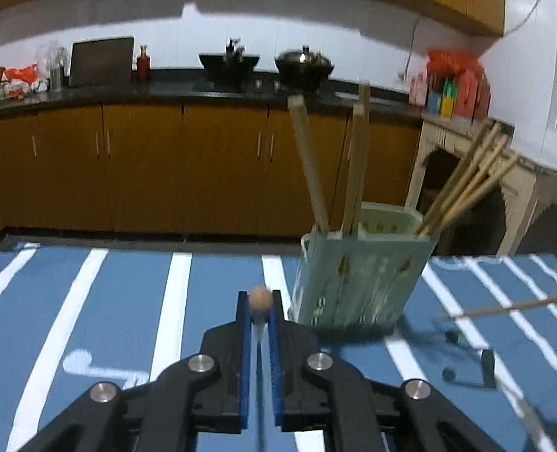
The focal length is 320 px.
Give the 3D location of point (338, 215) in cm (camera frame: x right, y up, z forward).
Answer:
(31.6, 5.7, 166.0)

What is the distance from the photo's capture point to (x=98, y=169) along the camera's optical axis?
132.6cm

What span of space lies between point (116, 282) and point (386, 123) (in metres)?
1.418

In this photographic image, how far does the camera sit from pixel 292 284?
42.8 cm

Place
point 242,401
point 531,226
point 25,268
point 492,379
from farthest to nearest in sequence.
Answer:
1. point 531,226
2. point 25,268
3. point 492,379
4. point 242,401

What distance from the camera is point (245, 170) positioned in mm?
1460

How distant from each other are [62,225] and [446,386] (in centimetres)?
179.3

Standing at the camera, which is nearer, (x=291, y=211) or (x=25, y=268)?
(x=25, y=268)

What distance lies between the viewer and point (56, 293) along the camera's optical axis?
1.089 ft

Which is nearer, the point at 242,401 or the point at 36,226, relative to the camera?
the point at 242,401

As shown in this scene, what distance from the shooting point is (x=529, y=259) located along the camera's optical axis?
0.581 metres

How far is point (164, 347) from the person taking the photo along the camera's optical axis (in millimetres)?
302

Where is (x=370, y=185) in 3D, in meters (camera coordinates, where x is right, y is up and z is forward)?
(0.478, 0.210, 1.587)

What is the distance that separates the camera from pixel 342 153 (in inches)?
58.59

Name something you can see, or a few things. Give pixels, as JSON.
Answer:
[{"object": "chopstick", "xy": [260, 298]}]

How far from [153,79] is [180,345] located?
1783mm

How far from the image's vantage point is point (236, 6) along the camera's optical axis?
153.1 centimetres

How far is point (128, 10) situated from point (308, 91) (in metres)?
1.211
